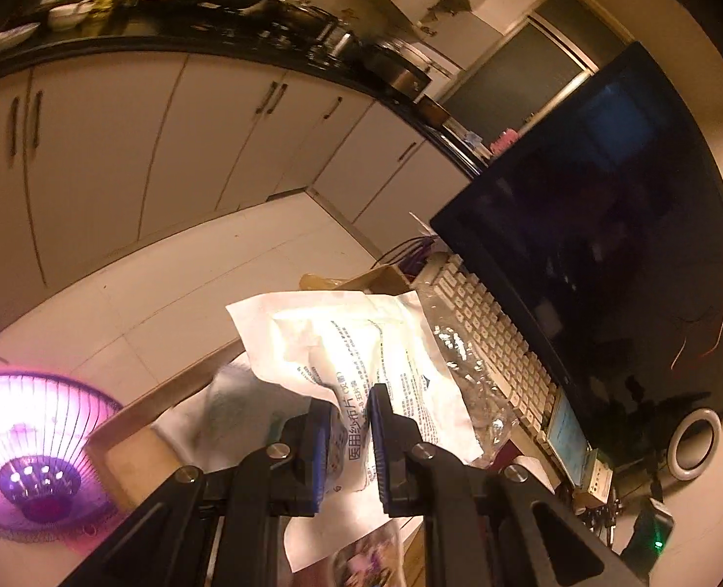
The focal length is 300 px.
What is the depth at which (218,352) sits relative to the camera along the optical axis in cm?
14.8

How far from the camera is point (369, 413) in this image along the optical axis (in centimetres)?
11.0

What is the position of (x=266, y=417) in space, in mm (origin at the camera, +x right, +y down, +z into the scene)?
(-51, 65, 145)

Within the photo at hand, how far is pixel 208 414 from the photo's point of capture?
0.14 metres

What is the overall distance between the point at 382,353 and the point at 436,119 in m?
1.81

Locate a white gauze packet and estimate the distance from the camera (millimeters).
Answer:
(352, 356), 121 millimeters

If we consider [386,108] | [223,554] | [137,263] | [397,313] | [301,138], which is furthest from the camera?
[386,108]

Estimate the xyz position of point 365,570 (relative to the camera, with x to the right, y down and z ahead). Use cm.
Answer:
(0.4, 14.2, 10.6)

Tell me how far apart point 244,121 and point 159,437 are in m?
1.00

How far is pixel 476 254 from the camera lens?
1.336 ft

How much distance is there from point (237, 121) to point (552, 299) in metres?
0.98

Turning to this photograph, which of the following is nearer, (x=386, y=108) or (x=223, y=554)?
(x=223, y=554)

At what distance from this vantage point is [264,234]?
52.92 inches

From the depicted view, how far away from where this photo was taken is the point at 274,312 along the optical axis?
0.384ft

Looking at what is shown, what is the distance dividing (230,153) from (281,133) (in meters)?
0.25

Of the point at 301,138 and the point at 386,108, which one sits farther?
the point at 386,108

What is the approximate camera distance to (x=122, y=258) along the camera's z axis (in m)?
0.82

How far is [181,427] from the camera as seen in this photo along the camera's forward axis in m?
0.14
